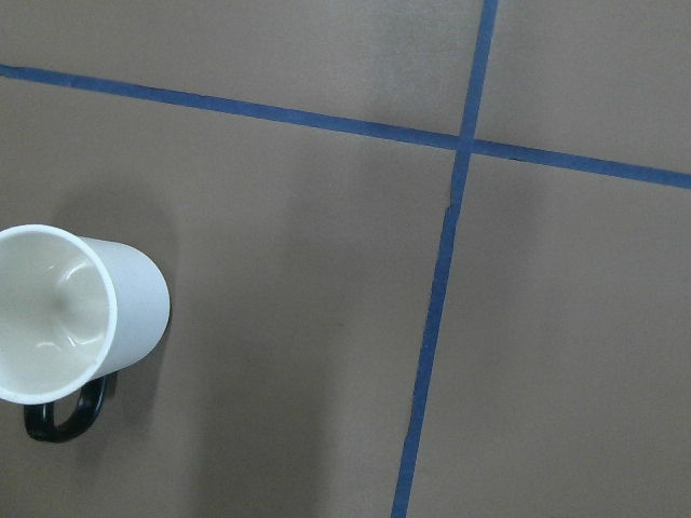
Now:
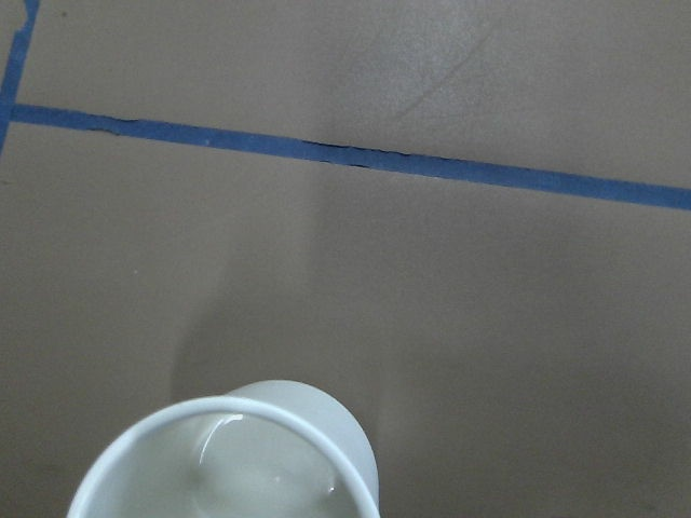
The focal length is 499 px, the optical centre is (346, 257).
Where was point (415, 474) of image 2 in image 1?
[200, 308]
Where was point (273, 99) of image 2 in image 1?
[116, 54]
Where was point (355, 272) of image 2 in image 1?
[168, 177]
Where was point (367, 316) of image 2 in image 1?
[174, 206]
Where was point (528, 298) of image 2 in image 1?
[280, 196]
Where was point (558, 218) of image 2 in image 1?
[303, 143]
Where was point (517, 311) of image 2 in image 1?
[272, 205]
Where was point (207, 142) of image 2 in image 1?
[70, 84]
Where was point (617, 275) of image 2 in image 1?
[338, 182]
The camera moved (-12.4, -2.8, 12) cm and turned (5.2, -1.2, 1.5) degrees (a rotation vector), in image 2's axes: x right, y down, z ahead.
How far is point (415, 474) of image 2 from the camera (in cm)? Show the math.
In image 1: (200, 308)
Lens distortion: small
With the camera's turn undone = (200, 308) rotated by (-5.2, 1.2, -1.5) degrees = (211, 358)
Parallax in x = 211 − 415 = -204 px
Pixels from centre = 211 − 346 = -135 px
Depth = (focal length × move right − pixels from centre × move ahead) ÷ parallax = (499 × (-12.4) − (-135) × 12) ÷ (-204) = (-6187.6 − (-1620)) ÷ (-204) = -4567.6 ÷ (-204) = 22.4 cm
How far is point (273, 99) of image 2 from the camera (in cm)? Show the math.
In image 1: (116, 54)
Lens distortion: small
With the camera's turn undone = (116, 54) rotated by (-5.2, 1.2, -1.5) degrees = (131, 112)
Parallax in x = 131 − 273 = -142 px
Pixels from centre = 131 − 346 = -215 px
Depth = (focal length × move right − pixels from centre × move ahead) ÷ parallax = (499 × (-12.4) − (-215) × 12) ÷ (-142) = (-6187.6 − (-2580)) ÷ (-142) = -3607.6 ÷ (-142) = 25.4 cm
